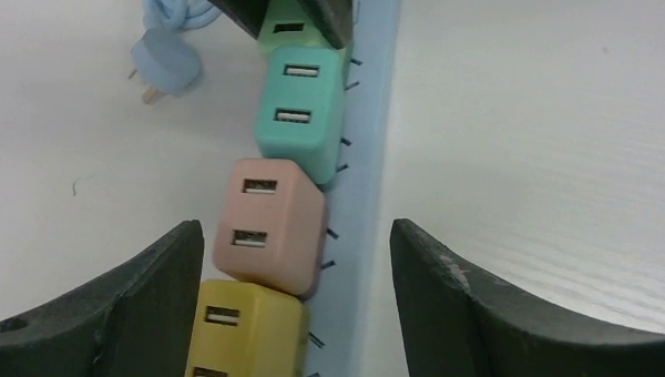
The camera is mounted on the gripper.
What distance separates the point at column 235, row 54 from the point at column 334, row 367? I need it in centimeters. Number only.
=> 18.7
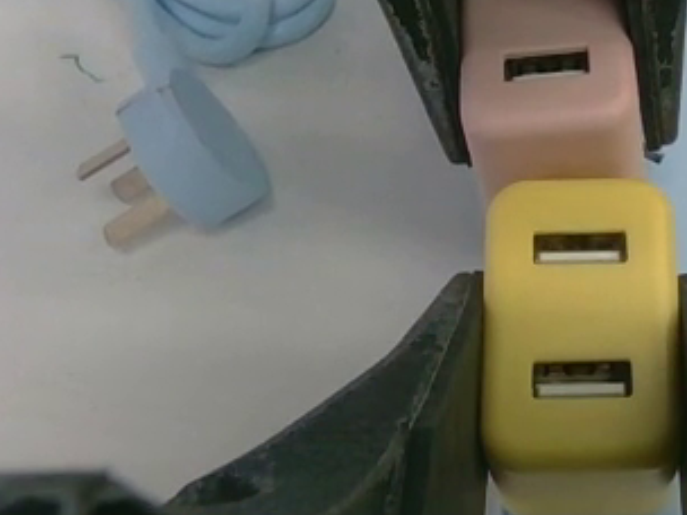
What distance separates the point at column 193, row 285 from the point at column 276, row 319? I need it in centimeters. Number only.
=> 2.3
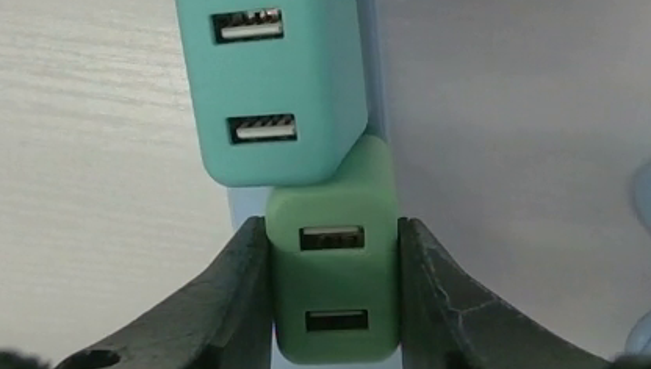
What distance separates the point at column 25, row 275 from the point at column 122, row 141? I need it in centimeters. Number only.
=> 5.8
